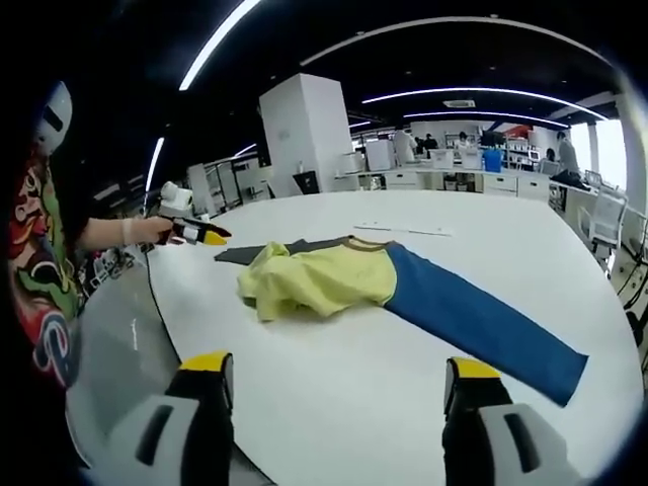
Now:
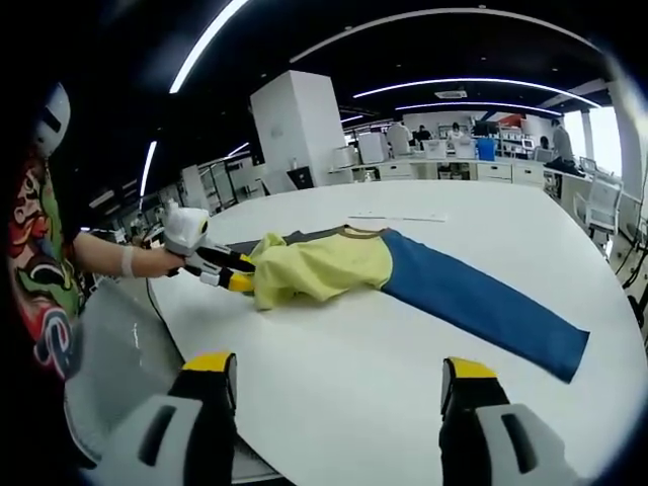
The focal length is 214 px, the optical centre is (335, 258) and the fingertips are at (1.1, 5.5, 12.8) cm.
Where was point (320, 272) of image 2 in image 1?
[323, 286]
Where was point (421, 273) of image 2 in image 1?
[425, 291]
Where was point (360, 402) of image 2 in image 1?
[359, 418]
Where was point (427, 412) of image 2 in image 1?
[424, 429]
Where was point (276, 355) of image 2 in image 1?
[277, 368]
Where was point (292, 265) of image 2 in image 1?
[295, 278]
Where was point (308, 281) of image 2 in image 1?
[311, 295]
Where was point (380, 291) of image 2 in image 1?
[383, 308]
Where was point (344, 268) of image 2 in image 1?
[348, 283]
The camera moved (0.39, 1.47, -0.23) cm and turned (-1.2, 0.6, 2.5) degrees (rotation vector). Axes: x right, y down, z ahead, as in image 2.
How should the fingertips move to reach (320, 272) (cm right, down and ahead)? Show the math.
Same point in image 1: (323, 286)
Lens distortion: small
Corrected for the turn = (323, 286) rotated by (1.2, -0.6, -2.5) degrees = (322, 282)
Disparity in y = 282 − 272 = 10 px
Pixels from centre = 282 − 258 = 24 px
Depth = (focal length × move down − pixels from centre × move ahead) ÷ disparity = (214 × 1.47 − 24 × (-0.23)) ÷ 10 = (314.58 − (-5.52)) ÷ 10 = 320.1 ÷ 10 = 32.0 cm
Right of the camera = (x − centre x) × depth ÷ focal length = (320 − 335) × 32.0 ÷ 214 = -2.2 cm
Down from the camera = (y − centre y) × depth ÷ focal length = (272 − 258) × 32.0 ÷ 214 = 2.1 cm
From the fingertips = (right, down, depth) − fingertips = (-2.2, 2.1, 32.0) − (1.1, 5.5, 12.8) = (-3.3, -3.4, 19.2) cm
If I closed now, would that point be between the fingertips? no
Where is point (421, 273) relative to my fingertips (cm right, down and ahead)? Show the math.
Same point in image 1: (425, 291)
Lens distortion: small
Corrected for the turn = (425, 291) rotated by (1.2, -0.6, -2.5) degrees = (423, 282)
Disparity in y = 282 − 273 = 9 px, too small to triangulate
Estimated depth ≈ 32.0 cm
Right of the camera ≈ 13.7 cm
Down from the camera ≈ 2.5 cm
From the fingertips = (right, down, depth) − fingertips = (13.7, 2.5, 32.0) − (1.1, 5.5, 12.8) = (12.6, -3.0, 19.2) cm
If I closed now, would that point be between the fingertips? no
